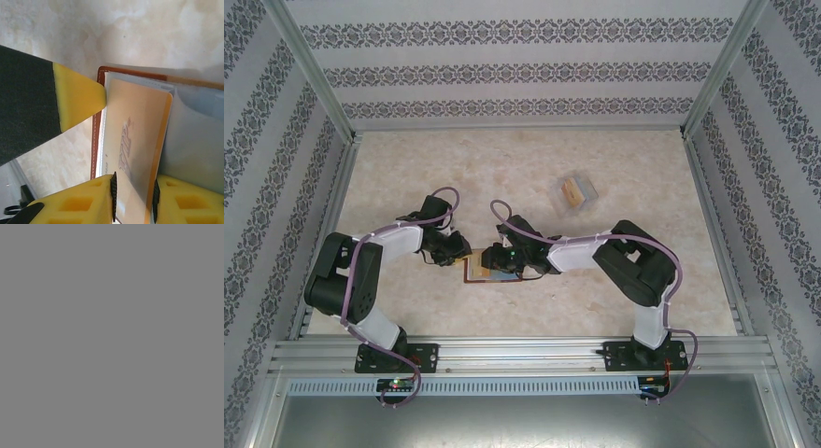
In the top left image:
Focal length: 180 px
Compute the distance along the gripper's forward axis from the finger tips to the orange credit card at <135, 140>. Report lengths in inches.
0.6 inches
